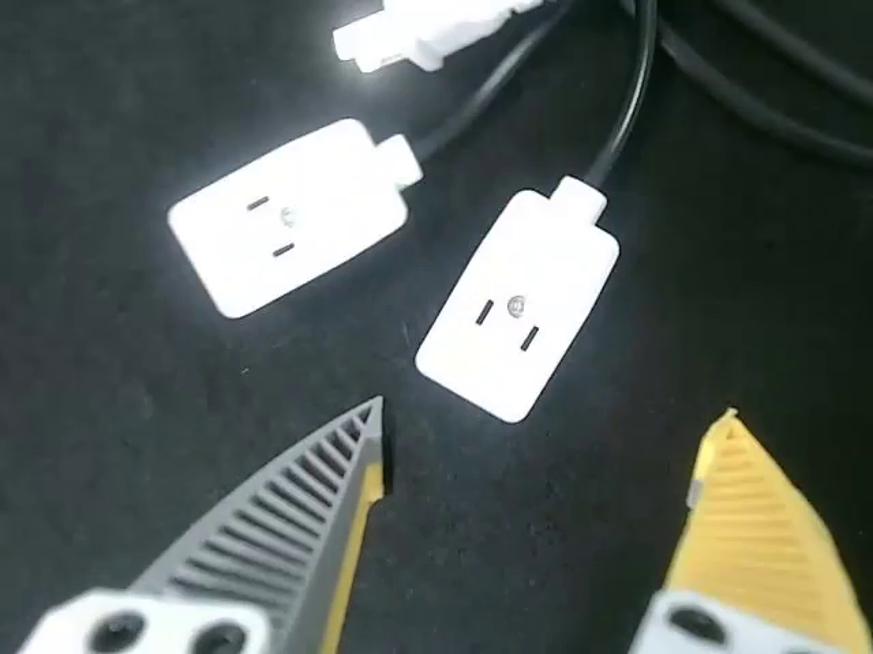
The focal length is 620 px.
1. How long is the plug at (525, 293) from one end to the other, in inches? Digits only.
2.2
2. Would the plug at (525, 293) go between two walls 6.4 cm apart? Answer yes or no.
yes
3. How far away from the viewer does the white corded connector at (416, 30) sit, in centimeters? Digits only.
13.0
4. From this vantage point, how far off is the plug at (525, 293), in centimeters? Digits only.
13.9
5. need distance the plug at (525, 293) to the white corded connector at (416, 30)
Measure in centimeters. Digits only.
6.0
